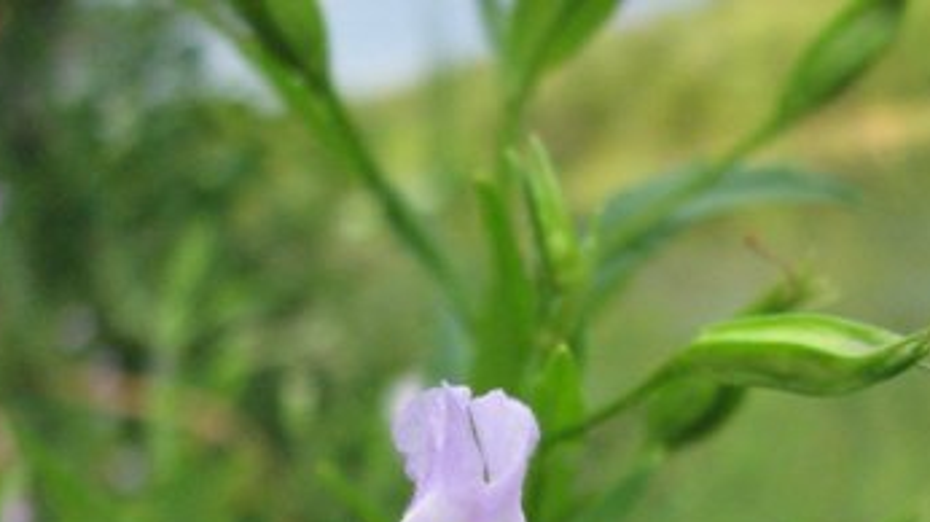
> How far is the green seed pod located at column 802, row 353 from me, looking through this camera? Report lengths in metres. Reply in plain English.
I'd say 0.138 m.
> Pixel column 584, row 520 vs pixel column 805, row 367: is the first one farther from the camera? (yes/no)
yes
> Which is nearest the camera out of the narrow leaf located at column 692, row 208 and pixel column 858, row 351? Reply in plain English.
Pixel column 858, row 351 is in front.
> what depth is pixel column 788, row 108 at
Report lengths in metres. Reply in plain English.
0.180 m from the camera.
> What is the distance between pixel column 858, row 351 and the narrow leaf located at column 692, row 208, measured point to point? Report lengths in metres. Reply in plain English.
Just about 0.045 m.
> Find the distance between the green seed pod located at column 802, row 353 and pixel column 788, row 108. Report lengths in metres. Reply in plain English.
Roughly 0.046 m in a straight line.
> Could you tell me how far apart pixel column 805, row 367 and pixel column 584, row 520 really are? Report lengths in metres. Reply in plain English.
About 0.032 m.
